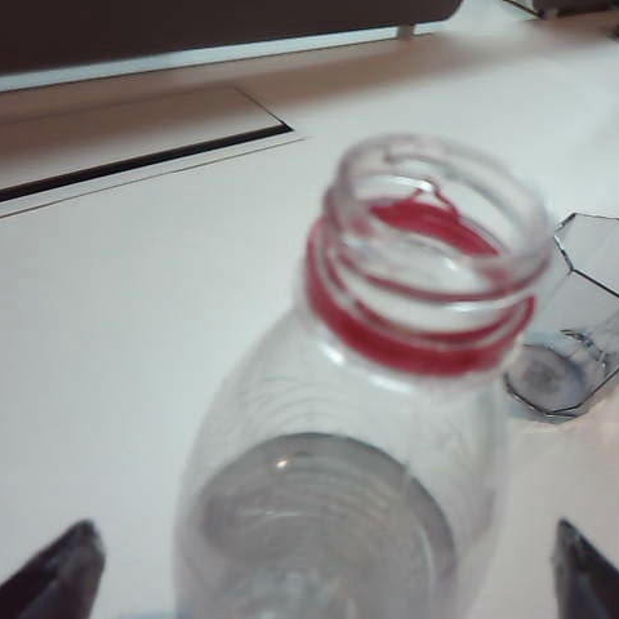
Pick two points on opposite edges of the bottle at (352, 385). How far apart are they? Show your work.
Physical span ≈ 15.7 cm
Edges: (240, 364), (503, 415)
Span in pixels = √((503 - 240)² + (415 - 364)²) = 268 px
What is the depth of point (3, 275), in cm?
34.1
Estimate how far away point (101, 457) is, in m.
0.275
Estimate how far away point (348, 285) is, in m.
0.404
